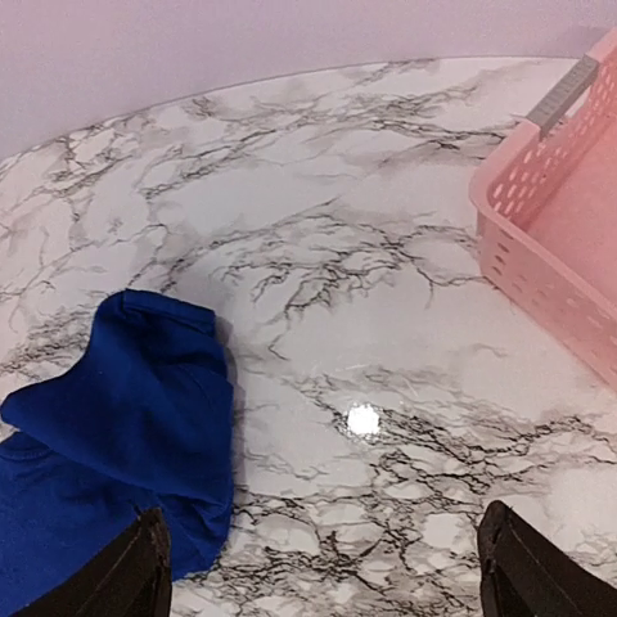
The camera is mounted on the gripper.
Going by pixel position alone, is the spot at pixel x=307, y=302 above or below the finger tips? In the photo, the spot at pixel x=307, y=302 is above the finger tips.
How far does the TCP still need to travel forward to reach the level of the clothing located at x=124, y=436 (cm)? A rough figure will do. 11 cm along the approach axis.
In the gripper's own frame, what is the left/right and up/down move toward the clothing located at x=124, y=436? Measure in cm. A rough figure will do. Move 11 cm left and 8 cm down.
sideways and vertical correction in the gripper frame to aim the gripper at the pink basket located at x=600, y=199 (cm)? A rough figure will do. Shift 20 cm right and 5 cm up.
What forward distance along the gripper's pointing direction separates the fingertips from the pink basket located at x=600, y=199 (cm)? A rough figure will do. 20 cm more.
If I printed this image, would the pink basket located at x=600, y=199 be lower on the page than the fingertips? No.
